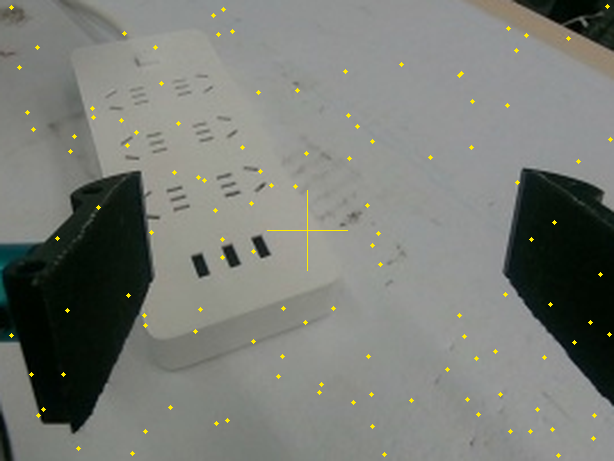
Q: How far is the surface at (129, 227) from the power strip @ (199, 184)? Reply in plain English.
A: 14.0 cm
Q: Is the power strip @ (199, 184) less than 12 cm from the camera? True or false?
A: false
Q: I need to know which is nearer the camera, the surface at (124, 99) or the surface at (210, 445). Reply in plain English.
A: The surface at (210, 445) is in front.
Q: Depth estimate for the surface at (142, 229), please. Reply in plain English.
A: Looks like 11.6 cm.
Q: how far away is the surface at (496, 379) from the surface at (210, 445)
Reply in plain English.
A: That's roughly 12.5 cm.
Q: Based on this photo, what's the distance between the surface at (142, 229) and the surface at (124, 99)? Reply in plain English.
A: Approximately 19.0 cm.
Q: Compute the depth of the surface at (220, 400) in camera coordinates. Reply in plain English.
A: The surface at (220, 400) sits about 20.4 cm away.
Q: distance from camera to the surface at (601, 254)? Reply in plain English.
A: Looks like 8.7 cm.
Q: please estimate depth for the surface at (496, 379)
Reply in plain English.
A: Close to 22.1 cm.
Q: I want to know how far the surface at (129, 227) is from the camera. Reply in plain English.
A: Looks like 10.4 cm.
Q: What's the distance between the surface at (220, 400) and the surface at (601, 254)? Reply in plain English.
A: 16.0 cm
